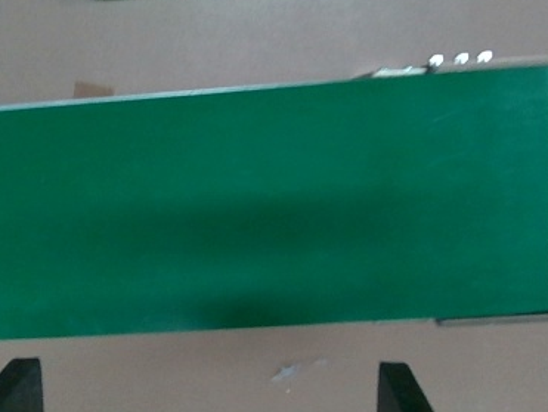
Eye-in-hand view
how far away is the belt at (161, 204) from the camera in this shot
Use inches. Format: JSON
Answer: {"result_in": 13.7}
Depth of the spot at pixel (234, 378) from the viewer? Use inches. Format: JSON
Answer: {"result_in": 17.6}
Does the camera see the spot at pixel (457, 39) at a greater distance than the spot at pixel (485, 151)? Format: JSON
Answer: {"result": true}
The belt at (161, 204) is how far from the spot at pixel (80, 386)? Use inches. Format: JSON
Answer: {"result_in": 7.6}
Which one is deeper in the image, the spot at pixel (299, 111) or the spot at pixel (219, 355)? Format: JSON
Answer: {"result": "spot at pixel (219, 355)"}
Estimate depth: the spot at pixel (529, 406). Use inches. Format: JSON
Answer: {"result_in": 17.6}
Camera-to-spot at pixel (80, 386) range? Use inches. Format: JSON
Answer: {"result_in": 17.7}
